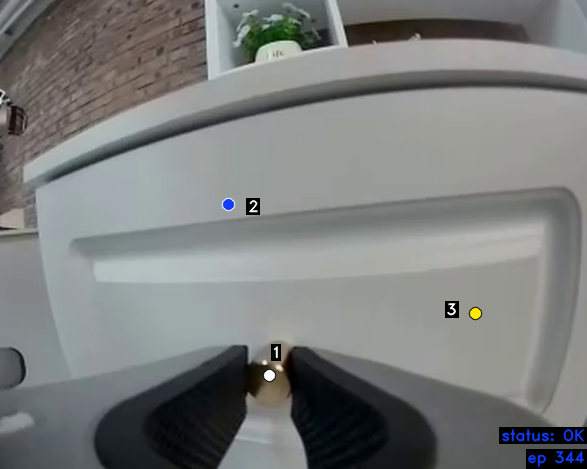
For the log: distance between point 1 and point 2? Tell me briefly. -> approx 7.8 cm
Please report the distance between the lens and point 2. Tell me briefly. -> Looks like 10.7 cm.
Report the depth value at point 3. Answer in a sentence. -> I'd say 10.3 cm.
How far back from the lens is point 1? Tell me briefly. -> 10.0 cm from the camera.
